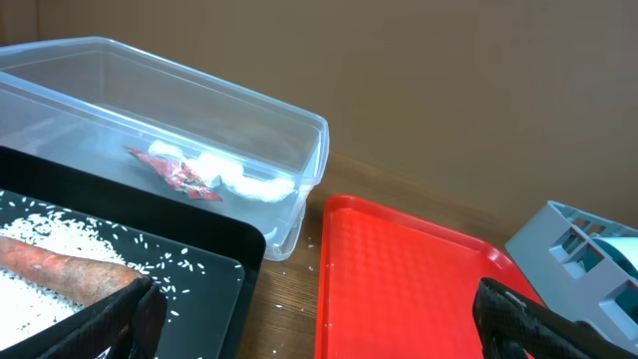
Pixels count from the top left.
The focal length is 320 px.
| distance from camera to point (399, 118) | 23 inches |
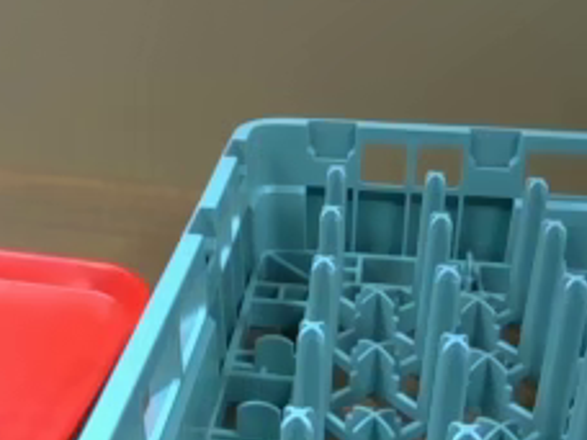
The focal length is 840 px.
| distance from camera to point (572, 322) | 14 inches |
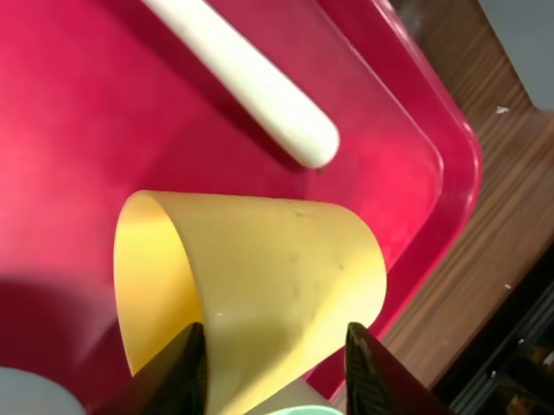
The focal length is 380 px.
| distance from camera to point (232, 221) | 4 inches |
